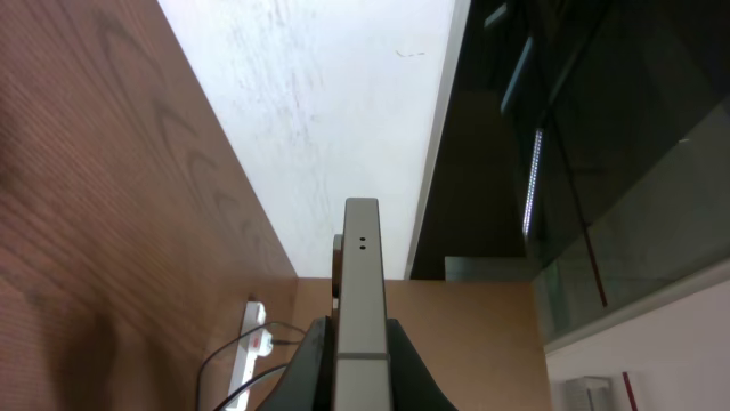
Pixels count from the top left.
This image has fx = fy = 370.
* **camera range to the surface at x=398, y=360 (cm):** 7.1
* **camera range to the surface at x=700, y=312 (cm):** 133.2
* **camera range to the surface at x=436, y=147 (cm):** 66.1
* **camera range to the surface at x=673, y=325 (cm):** 148.5
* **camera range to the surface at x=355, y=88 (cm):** 54.9
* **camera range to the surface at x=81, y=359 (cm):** 34.5
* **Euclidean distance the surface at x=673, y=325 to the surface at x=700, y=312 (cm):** 18.5
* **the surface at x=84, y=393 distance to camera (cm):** 35.2
